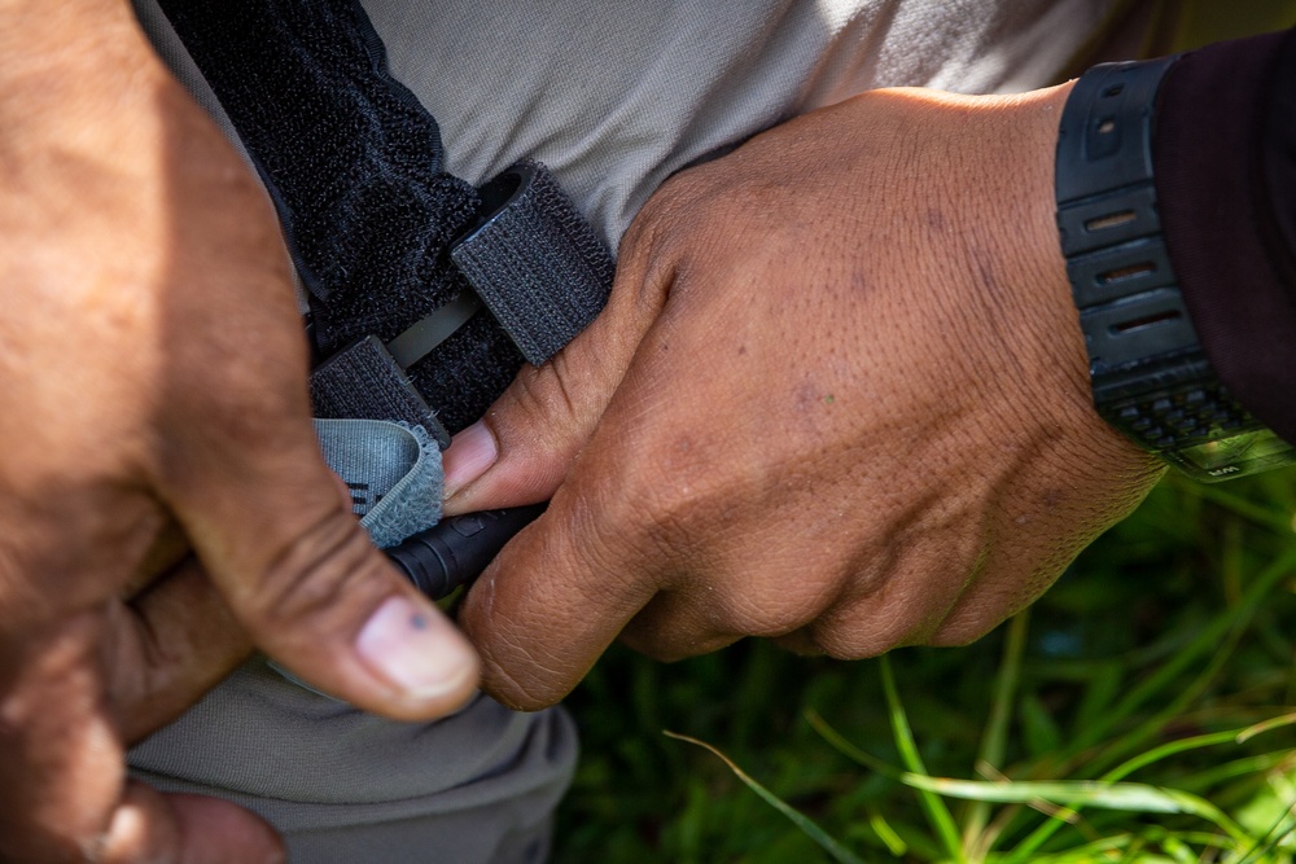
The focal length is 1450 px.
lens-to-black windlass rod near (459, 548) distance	32 cm.
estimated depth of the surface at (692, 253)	31 cm.
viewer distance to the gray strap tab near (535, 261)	31 cm.
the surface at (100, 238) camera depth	24 cm.
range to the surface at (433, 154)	31 cm.
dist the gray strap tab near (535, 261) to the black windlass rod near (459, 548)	6 cm.
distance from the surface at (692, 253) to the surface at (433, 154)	6 cm.
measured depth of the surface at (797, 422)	30 cm.
